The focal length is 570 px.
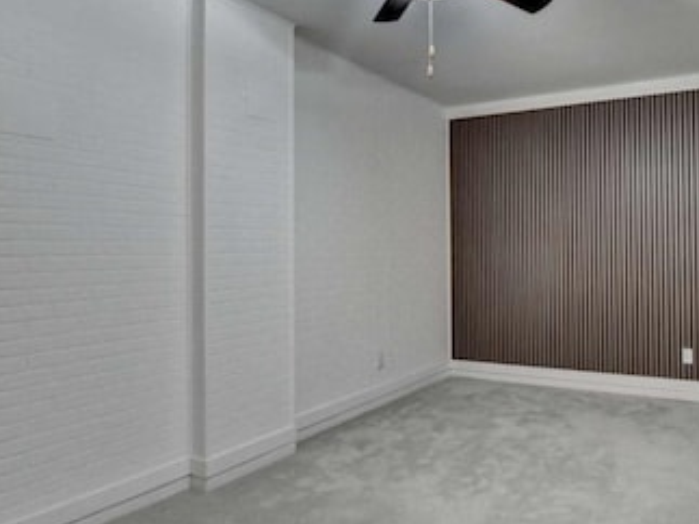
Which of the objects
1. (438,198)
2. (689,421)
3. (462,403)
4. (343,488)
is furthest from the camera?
(438,198)

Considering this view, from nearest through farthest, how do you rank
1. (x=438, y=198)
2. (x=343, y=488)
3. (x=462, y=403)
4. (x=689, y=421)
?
(x=343, y=488) < (x=689, y=421) < (x=462, y=403) < (x=438, y=198)

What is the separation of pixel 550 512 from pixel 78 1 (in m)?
3.31

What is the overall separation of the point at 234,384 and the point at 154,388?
0.42 m

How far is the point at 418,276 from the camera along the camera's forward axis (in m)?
5.31

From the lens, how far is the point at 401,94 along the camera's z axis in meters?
5.07

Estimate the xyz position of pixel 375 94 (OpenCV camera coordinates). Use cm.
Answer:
(26, -142, 479)

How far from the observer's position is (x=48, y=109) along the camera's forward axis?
287 cm

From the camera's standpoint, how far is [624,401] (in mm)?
4394

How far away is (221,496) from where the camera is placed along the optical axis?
3.23 metres

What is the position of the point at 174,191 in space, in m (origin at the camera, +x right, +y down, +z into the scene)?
(-0.91, -0.39, 3.37)

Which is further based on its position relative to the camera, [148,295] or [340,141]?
[340,141]

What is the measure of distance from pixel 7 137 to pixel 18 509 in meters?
1.57

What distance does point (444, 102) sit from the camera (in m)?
5.53

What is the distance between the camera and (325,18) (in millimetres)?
3619

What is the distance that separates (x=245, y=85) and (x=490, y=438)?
2.73m

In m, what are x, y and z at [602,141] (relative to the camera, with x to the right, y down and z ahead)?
(2.31, -1.10, 4.78)

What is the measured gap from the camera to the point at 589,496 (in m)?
2.77

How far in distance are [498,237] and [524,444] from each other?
237cm

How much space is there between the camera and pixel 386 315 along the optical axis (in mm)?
4886

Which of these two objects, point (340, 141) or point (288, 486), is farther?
point (340, 141)

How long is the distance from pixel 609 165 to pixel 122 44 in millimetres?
3812

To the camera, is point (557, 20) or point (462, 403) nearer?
point (557, 20)
